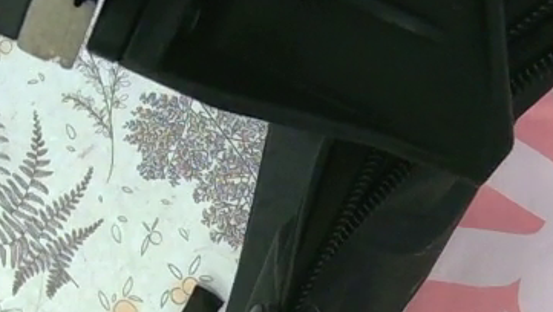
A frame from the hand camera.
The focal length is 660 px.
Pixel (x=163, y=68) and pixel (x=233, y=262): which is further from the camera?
Pixel (x=233, y=262).
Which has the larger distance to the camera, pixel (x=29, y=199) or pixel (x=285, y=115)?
Pixel (x=29, y=199).
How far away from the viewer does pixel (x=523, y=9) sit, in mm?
~124 millimeters.
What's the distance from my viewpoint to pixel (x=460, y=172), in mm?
~136 millimeters.
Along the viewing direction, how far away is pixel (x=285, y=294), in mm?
~131 millimeters.
